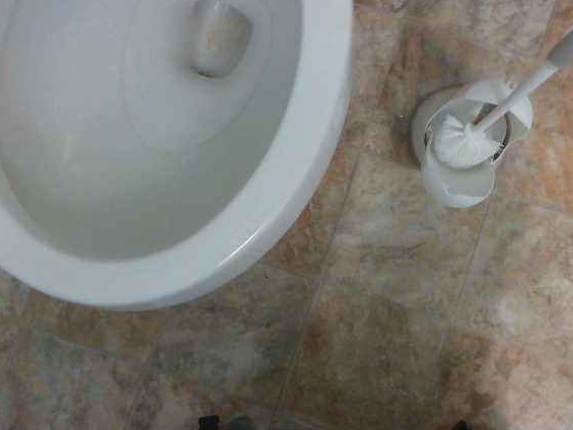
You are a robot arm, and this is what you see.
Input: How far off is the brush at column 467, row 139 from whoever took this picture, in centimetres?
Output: 77.4 cm.
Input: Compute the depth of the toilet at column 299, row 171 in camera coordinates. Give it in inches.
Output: 20.4 in.
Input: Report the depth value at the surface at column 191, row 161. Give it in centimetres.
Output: 68.0 cm.
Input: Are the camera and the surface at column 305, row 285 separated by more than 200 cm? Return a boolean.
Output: False
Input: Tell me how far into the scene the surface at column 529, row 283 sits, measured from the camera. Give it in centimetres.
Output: 87.8 cm.
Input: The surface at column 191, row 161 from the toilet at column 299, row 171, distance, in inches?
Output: 7.9 in.
